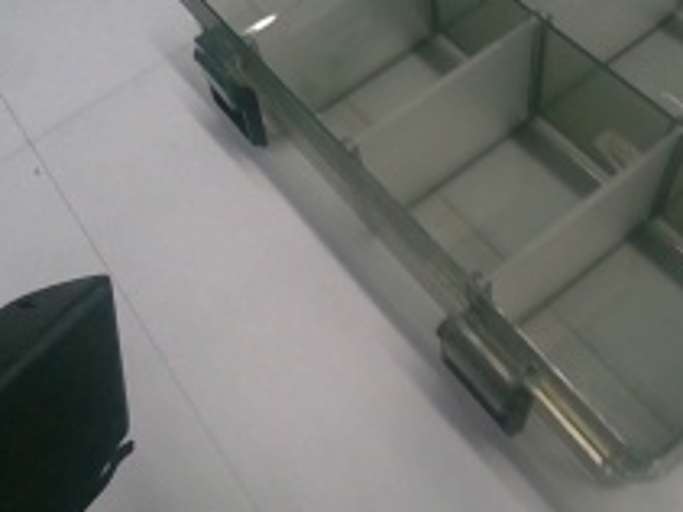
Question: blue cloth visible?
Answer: no

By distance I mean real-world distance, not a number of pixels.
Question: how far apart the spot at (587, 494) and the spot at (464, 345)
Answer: approx. 0.050 metres

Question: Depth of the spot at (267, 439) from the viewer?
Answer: approx. 0.185 metres

